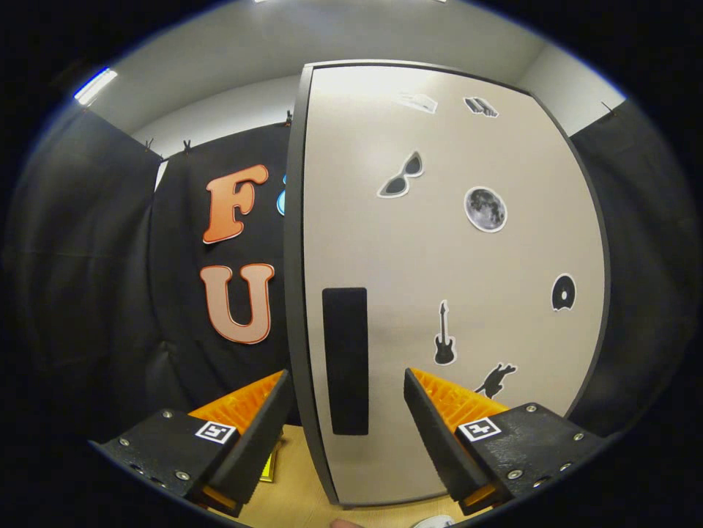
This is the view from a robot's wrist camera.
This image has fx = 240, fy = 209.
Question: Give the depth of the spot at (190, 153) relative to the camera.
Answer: 84.5 cm

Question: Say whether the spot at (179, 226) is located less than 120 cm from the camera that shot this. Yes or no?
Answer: Yes

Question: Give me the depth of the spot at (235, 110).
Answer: 97.4 cm

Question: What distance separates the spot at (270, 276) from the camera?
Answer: 70.0 cm

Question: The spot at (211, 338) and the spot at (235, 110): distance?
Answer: 135.3 cm

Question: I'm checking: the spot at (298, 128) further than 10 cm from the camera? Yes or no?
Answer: Yes

